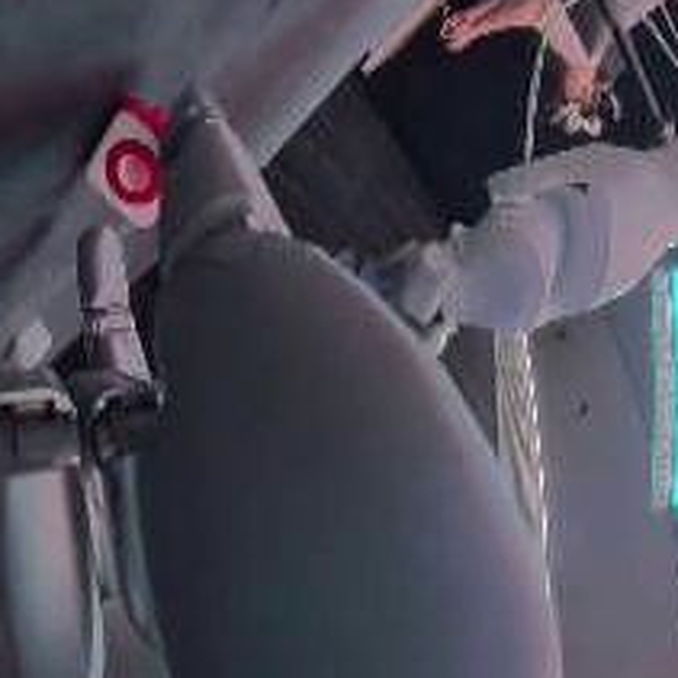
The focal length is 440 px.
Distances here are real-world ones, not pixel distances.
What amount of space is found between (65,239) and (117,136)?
0.07 metres

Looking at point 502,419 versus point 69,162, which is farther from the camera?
point 502,419

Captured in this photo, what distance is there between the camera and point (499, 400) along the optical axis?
2.33 meters

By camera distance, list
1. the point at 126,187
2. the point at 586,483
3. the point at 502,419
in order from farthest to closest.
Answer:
the point at 502,419 > the point at 586,483 > the point at 126,187

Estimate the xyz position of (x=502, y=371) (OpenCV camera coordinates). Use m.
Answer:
(0.945, 0.147, 2.457)

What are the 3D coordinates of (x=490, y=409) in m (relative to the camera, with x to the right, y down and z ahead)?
(0.789, 0.289, 2.224)

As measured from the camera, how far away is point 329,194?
1.70 metres

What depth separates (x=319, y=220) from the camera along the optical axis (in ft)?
5.15

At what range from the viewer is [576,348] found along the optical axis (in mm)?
2189

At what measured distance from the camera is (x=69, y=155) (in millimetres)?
98

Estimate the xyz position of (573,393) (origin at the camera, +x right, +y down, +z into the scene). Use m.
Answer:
(1.166, 0.212, 2.034)

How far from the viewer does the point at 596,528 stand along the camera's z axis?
1550 mm

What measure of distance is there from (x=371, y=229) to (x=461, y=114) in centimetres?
105.8

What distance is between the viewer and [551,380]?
2.18 meters

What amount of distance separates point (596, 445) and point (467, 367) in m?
0.68

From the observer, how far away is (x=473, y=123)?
2.42 meters

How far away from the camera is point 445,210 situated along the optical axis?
8.778 ft

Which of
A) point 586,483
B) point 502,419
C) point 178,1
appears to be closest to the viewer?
point 178,1

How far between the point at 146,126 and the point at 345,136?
2061 millimetres

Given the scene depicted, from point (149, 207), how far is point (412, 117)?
8.700 ft

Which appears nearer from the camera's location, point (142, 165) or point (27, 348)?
point (142, 165)

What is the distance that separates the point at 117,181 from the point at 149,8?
45mm
